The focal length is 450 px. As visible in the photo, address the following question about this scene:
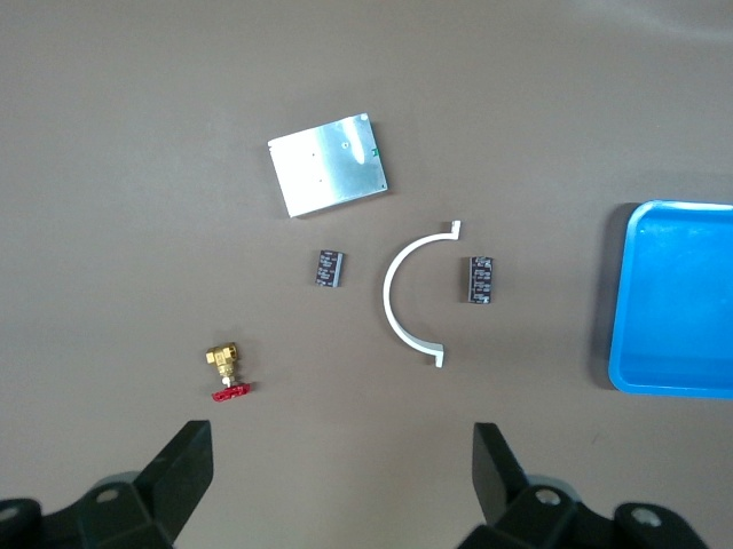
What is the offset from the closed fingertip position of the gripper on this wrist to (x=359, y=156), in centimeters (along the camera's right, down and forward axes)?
(-0.4, -21.7, 39.4)

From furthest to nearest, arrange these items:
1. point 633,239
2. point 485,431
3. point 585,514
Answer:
point 633,239, point 485,431, point 585,514

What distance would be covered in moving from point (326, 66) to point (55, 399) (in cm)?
60.7

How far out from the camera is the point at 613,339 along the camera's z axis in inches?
23.42

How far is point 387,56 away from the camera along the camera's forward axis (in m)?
0.579

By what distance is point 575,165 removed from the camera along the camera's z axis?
0.596m

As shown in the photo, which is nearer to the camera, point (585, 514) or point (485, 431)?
point (585, 514)

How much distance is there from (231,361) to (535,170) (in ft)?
1.608

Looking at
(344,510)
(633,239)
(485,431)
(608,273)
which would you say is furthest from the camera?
(344,510)

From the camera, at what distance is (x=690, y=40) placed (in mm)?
577

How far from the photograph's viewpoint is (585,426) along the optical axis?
25.30 inches

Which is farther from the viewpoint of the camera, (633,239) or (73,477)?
(73,477)

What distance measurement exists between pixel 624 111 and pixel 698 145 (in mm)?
111

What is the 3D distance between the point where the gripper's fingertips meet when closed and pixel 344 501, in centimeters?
56.2

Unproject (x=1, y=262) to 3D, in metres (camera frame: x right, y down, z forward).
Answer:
(-0.512, -0.023, 0.612)

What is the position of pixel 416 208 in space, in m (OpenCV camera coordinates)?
(0.063, -0.096, 0.604)

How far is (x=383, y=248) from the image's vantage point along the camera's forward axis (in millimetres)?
611

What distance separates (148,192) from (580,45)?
0.609 meters

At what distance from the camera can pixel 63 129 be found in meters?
0.590

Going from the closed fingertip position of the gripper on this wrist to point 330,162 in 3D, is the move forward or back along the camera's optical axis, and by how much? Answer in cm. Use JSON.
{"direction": "forward", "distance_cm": 39.5}

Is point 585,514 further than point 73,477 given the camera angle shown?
No

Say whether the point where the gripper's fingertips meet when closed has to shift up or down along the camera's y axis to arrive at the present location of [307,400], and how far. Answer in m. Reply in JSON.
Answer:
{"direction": "down", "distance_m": 0.113}

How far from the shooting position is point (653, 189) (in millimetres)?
600

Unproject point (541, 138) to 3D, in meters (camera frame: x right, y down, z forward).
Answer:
(0.229, -0.189, 0.592)

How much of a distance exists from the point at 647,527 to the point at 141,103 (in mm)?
677

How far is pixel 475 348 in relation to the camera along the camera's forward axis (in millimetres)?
628

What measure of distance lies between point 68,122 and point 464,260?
0.566 meters
